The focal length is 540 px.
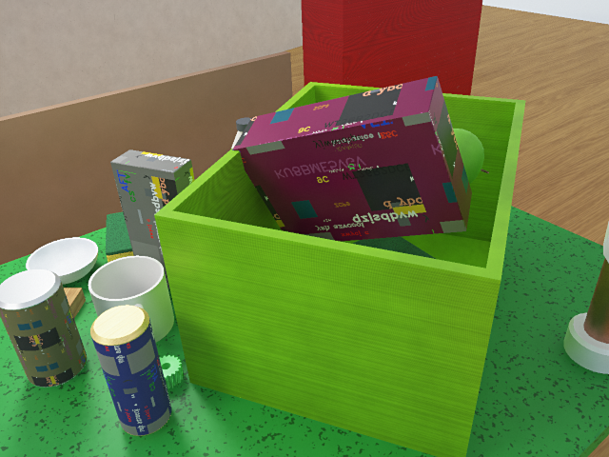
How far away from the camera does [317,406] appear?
0.550 meters

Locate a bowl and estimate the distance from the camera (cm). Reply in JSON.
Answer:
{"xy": [66, 258], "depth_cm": 81.4}

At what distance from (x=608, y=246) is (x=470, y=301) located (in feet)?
0.684

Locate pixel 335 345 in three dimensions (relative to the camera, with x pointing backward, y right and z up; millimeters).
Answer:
(-495, 28, -106)

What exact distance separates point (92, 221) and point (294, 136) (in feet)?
2.390

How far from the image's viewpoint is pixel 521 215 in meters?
0.886

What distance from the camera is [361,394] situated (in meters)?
0.517

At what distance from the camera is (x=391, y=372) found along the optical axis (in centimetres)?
48.7

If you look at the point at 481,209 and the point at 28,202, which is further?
the point at 28,202

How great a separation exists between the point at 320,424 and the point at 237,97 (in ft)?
2.825

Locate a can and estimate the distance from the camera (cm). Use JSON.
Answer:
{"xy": [42, 327], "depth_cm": 56.8}

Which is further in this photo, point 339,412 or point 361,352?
point 339,412

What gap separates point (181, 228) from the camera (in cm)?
49.1

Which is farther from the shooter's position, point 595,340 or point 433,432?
point 595,340

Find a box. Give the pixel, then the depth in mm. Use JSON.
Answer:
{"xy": [361, 165], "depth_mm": 568}

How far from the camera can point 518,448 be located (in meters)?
0.527

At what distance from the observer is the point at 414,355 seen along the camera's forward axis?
46.6 cm

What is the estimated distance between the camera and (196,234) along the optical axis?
1.598 ft

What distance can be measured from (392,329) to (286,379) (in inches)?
5.58

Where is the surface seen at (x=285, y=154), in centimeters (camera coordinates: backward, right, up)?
(-58.9, -2.0, 8.0)
